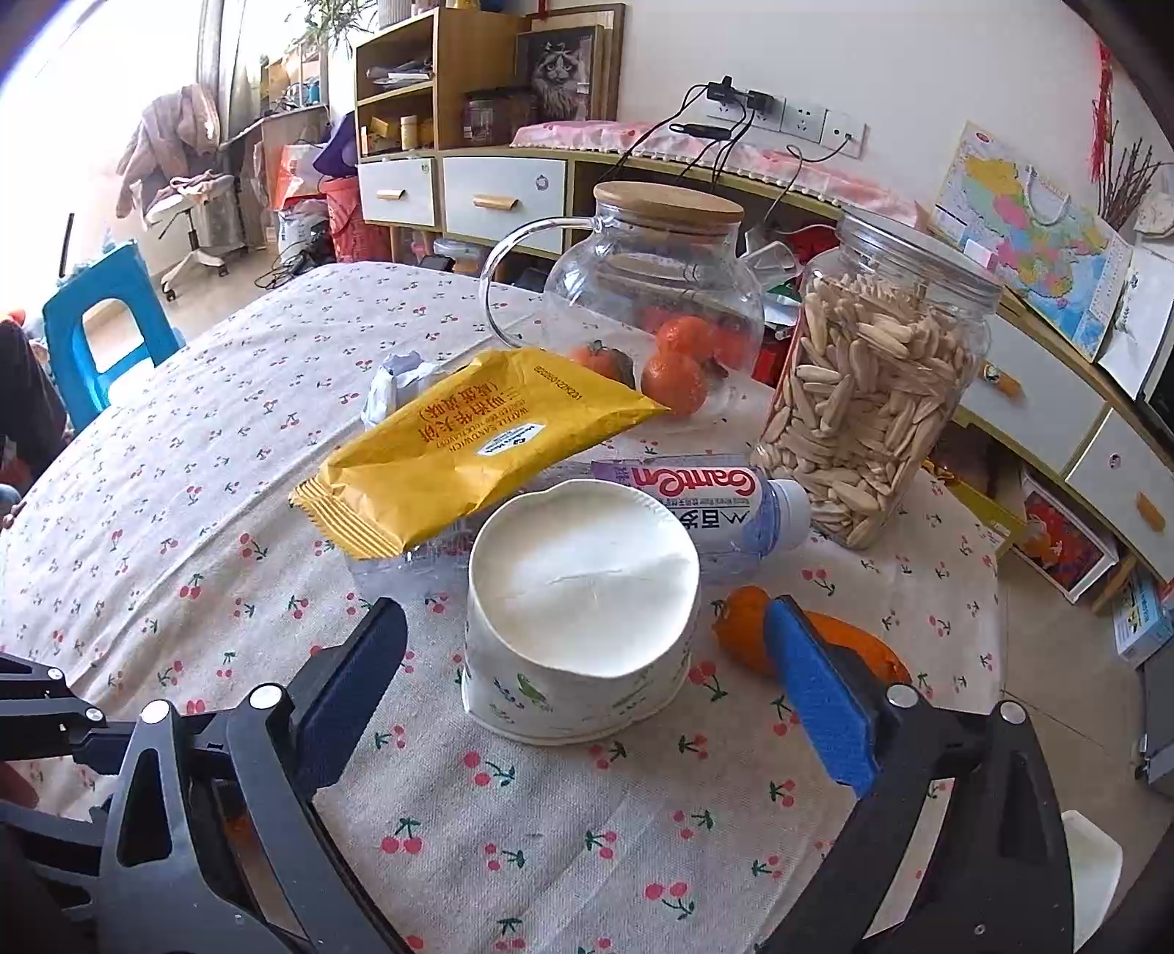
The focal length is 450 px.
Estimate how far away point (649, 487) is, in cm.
14.8
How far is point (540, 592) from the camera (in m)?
0.10
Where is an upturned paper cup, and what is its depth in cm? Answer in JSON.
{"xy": [580, 624], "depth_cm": 9.4}
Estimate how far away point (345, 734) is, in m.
0.07
